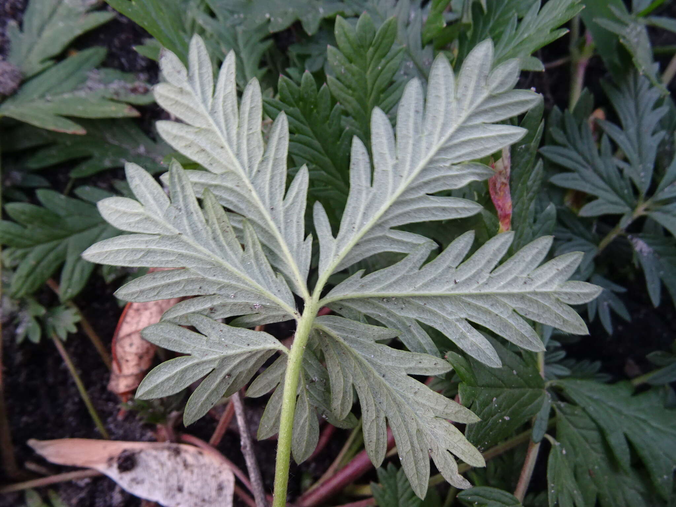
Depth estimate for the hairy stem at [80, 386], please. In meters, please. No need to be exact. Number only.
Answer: 0.09
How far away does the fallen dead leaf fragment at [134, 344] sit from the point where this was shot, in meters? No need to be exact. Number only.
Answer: 0.08
